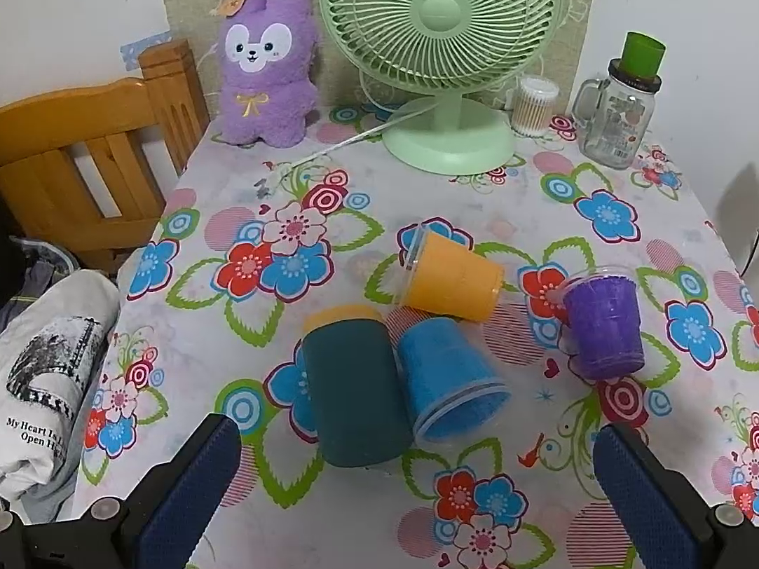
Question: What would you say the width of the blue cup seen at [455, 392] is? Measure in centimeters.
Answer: 6 centimeters

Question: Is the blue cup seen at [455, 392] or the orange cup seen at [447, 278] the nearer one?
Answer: The blue cup

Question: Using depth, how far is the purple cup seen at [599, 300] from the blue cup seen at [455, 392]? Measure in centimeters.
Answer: 15 centimeters

